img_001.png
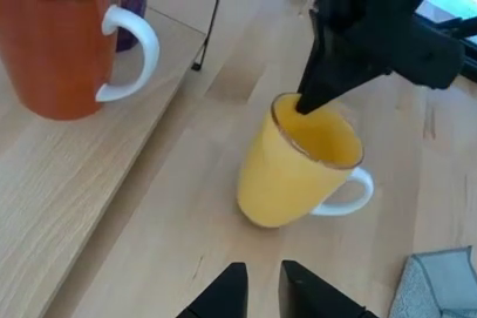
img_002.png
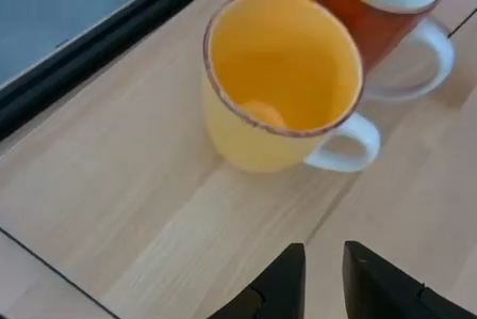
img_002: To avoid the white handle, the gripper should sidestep left.
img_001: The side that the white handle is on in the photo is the left.
